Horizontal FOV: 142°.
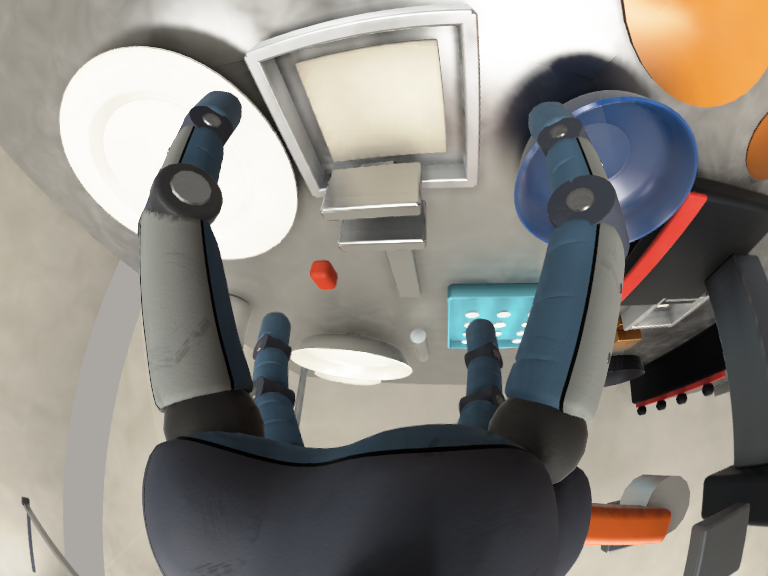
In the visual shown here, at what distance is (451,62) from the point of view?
0.151 meters

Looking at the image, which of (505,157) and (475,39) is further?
(505,157)

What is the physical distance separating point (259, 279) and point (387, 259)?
0.212 meters

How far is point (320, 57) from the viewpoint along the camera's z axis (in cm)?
15.1

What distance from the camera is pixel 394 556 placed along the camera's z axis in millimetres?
21

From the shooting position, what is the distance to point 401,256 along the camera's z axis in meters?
0.328

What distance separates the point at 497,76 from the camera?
0.506ft

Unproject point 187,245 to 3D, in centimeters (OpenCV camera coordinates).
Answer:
(-3.8, -0.8, 5.1)

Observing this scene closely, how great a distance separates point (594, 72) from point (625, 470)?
1.363 m

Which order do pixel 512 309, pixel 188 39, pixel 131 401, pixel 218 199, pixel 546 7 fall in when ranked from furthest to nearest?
pixel 131 401 → pixel 512 309 → pixel 188 39 → pixel 546 7 → pixel 218 199

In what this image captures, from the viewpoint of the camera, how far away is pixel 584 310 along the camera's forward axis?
0.046 m

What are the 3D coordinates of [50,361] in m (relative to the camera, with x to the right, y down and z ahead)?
(-2.805, 0.618, 1.454)

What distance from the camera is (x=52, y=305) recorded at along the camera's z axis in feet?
5.010

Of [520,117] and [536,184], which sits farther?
[536,184]

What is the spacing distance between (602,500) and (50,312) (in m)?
3.759

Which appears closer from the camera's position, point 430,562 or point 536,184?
point 430,562

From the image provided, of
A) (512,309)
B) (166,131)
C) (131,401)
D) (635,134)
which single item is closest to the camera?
(635,134)

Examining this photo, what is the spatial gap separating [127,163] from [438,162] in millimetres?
303

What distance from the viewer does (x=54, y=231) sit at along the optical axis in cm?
152.4

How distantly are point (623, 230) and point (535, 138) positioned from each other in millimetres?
53

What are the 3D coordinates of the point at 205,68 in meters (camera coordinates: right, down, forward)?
(-0.113, -0.139, 0.139)

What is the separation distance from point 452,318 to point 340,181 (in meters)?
0.330

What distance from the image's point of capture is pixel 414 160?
22.7 centimetres
